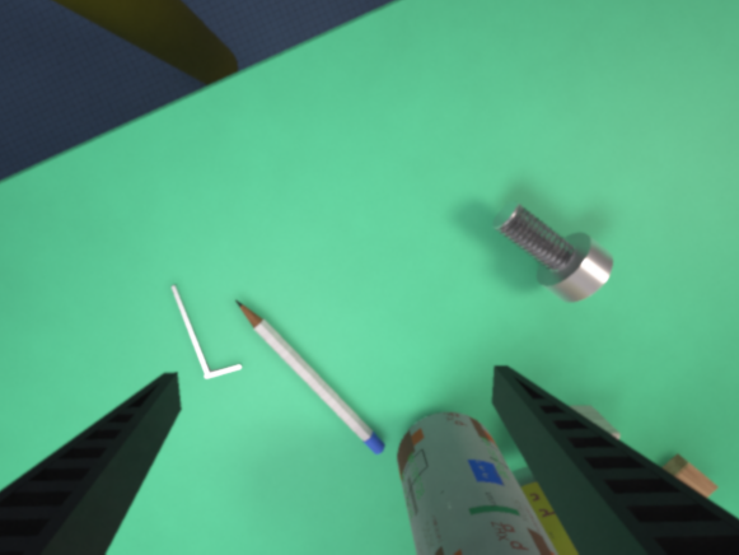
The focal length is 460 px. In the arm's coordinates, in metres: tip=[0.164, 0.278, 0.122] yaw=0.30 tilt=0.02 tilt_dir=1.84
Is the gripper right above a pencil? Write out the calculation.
Pencil: at (313, 379)
Where the gripper would land: (333, 251)
Offset right in the picture: about -0.015 m
Offset up in the picture: about -0.081 m
Picture right, in the arm's axes = (cos(yaw), sin(yaw)) = (cos(0.30), sin(0.30)) = (0.955, 0.296)
Picture up, in the arm's axes = (-sin(yaw), cos(yaw)) = (-0.296, 0.955)
Move = offset right * picture right + offset up * picture up = -0.015 * (0.955, 0.296) + (-0.081) * (-0.296, 0.955) = (0.010, -0.082) m
Target = tip + move = (0.164, 0.278) + (0.010, -0.082) = (0.174, 0.196) m
Length of the move = sqrt(0.010^2 + (-0.082)^2) = 0.083 m
Lined up (within 0.02 m)? 0.083 >= 0.02, so no
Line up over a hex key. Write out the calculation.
Hex key: at (196, 341)
Where the gripper would land: (333, 251)
Offset right in the picture: about -0.088 m
Offset up in the picture: about -0.055 m
Picture right, in the arm's axes = (cos(yaw), sin(yaw)) = (cos(0.30), sin(0.30)) = (0.955, 0.296)
Picture up, in the arm's axes = (-sin(yaw), cos(yaw)) = (-0.296, 0.955)
Move = offset right * picture right + offset up * picture up = -0.088 * (0.955, 0.296) + (-0.055) * (-0.296, 0.955) = (-0.068, -0.079) m
Target = tip + move = (0.164, 0.278) + (-0.068, -0.079) = (0.096, 0.199) m
Length of the move = sqrt((-0.068)^2 + (-0.079)^2) = 0.104 m
Already lined up (within 0.02 m)? 0.104 >= 0.02, so no
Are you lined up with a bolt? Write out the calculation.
Bolt: at (560, 257)
Where the gripper would land: (333, 251)
Offset right in the picture: about 0.127 m
Offset up in the picture: about 0.000 m
Picture right, in the arm's axes = (cos(yaw), sin(yaw)) = (cos(0.30), sin(0.30)) = (0.955, 0.296)
Picture up, in the arm's axes = (-sin(yaw), cos(yaw)) = (-0.296, 0.955)
Move = offset right * picture right + offset up * picture up = 0.127 * (0.955, 0.296) + 0.000 * (-0.296, 0.955) = (0.121, 0.038) m
Target = tip + move = (0.164, 0.278) + (0.121, 0.038) = (0.285, 0.316) m
Length of the move = sqrt(0.121^2 + 0.038^2) = 0.127 m
Lined up (within 0.02 m)? 0.127 >= 0.02, so no
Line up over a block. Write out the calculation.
Block: at (690, 475)
Where the gripper would land: (333, 251)
Offset right in the picture: about 0.234 m
Offset up in the picture: about -0.155 m
Picture right, in the arm's axes = (cos(yaw), sin(yaw)) = (cos(0.30), sin(0.30)) = (0.955, 0.296)
Picture up, in the arm's axes = (-sin(yaw), cos(yaw)) = (-0.296, 0.955)
Move = offset right * picture right + offset up * picture up = 0.234 * (0.955, 0.296) + (-0.155) * (-0.296, 0.955) = (0.269, -0.079) m
Target = tip + move = (0.164, 0.278) + (0.269, -0.079) = (0.433, 0.199) m
Length of the move = sqrt(0.269^2 + (-0.079)^2) = 0.280 m
Already lined up (within 0.02 m)? 0.280 >= 0.02, so no
